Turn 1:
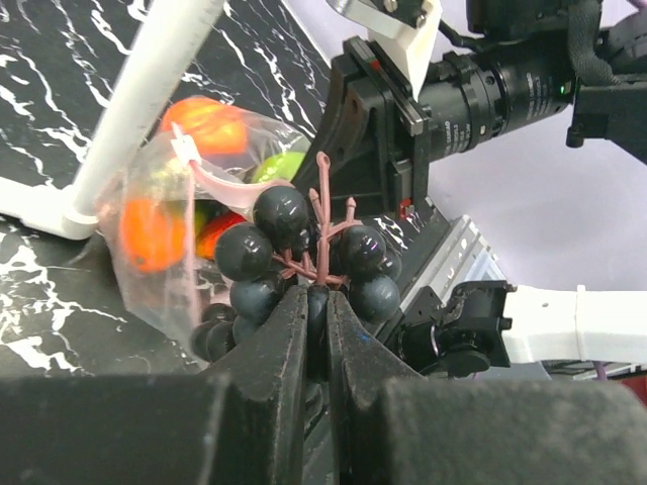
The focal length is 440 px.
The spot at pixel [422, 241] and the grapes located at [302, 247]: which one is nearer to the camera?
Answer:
Should be the grapes located at [302, 247].
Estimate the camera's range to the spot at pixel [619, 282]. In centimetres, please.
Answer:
The camera is 66.1 cm from the spot at pixel [619, 282].
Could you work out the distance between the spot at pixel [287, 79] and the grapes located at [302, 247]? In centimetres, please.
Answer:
They're about 49.0 cm apart.
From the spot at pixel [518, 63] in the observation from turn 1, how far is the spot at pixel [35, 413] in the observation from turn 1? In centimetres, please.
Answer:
Straight line: 27.8 cm.
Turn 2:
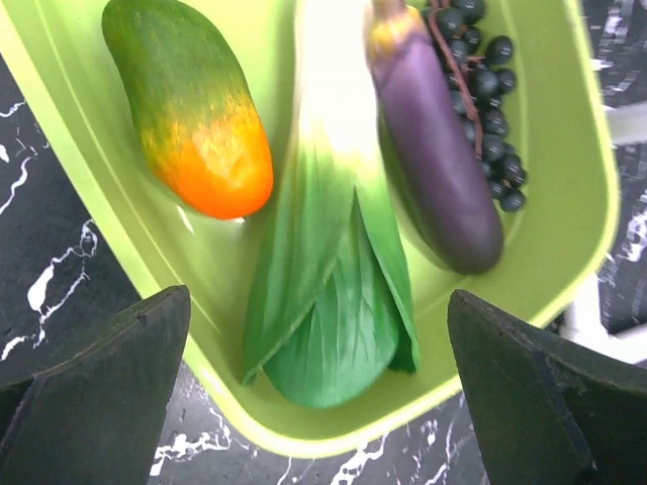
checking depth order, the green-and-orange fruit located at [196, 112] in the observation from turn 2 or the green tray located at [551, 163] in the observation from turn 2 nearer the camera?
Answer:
That's the green-and-orange fruit.
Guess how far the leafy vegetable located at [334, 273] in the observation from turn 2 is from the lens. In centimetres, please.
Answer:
The camera is 21.8 cm from the leafy vegetable located at [334, 273] in the observation from turn 2.
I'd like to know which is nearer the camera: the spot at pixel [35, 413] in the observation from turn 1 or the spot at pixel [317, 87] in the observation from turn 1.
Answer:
The spot at pixel [35, 413] in the observation from turn 1 is closer.
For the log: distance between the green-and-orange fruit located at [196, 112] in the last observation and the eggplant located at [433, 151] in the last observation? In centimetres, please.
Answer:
Estimated: 13.3 cm.
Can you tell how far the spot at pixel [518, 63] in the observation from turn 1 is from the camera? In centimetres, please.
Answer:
It's roughly 24.8 cm from the lens.
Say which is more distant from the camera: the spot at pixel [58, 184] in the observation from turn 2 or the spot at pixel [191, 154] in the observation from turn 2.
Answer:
The spot at pixel [58, 184] in the observation from turn 2 sits farther back.
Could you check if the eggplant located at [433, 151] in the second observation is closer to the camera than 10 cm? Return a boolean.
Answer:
false
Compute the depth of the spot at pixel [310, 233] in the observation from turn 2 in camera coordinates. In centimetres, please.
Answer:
The camera is 21.8 cm from the spot at pixel [310, 233] in the observation from turn 2.
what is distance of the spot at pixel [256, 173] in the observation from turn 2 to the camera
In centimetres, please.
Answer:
The spot at pixel [256, 173] in the observation from turn 2 sits about 22.5 cm away.
